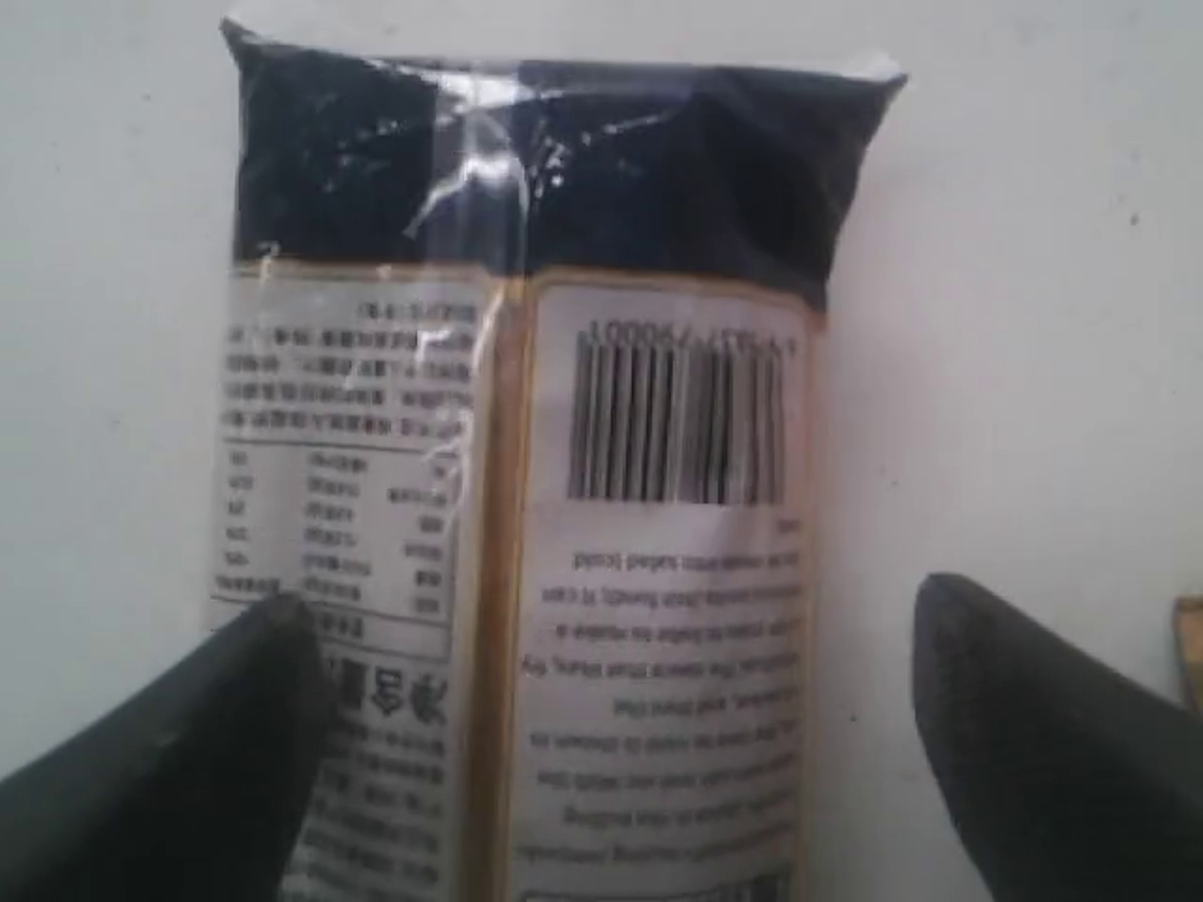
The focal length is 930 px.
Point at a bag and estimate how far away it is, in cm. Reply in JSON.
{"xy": [529, 290], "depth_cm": 11.6}
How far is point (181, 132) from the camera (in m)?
0.15
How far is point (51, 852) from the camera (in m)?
0.07
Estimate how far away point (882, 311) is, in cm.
16.1
